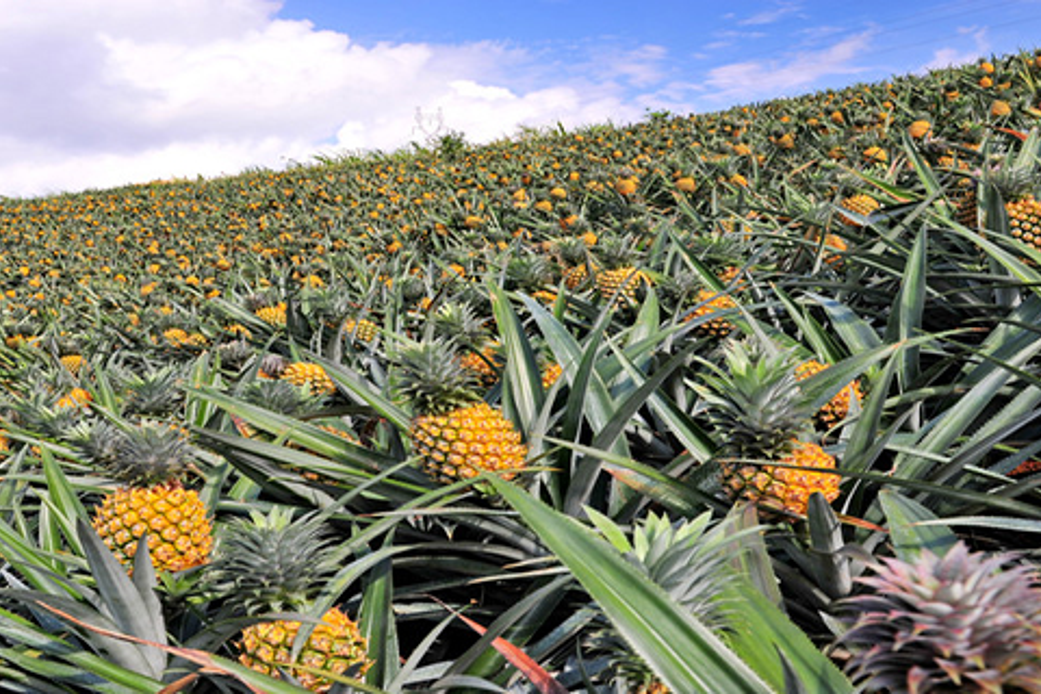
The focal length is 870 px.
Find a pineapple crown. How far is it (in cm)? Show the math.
Position in the image: (274, 560)
Endpoints: (209, 569), (337, 554)
Apparent size = sqrt((337 - 209)**2 + (569 - 554)**2) = 129 px
Physical size ~ 13.5 cm
Depth = focal length * physical size / apparent size = 870 * 13.5 / 129 = 91.0 cm
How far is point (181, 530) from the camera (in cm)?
102.3
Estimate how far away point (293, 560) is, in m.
0.903
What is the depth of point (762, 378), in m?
0.920
